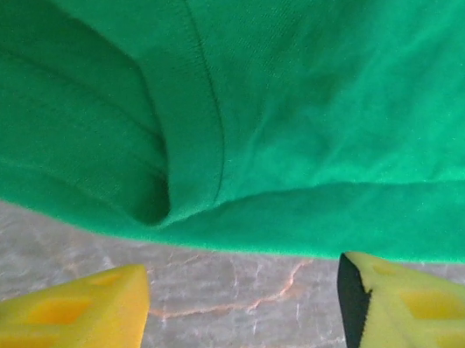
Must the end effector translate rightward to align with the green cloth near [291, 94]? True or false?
True.
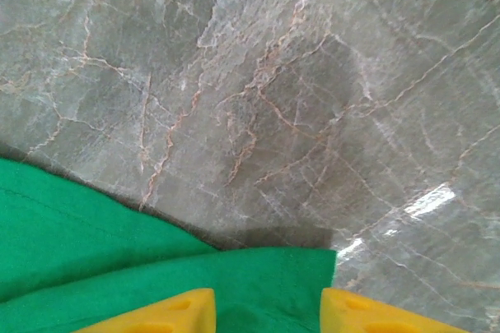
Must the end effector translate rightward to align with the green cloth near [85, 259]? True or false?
False.
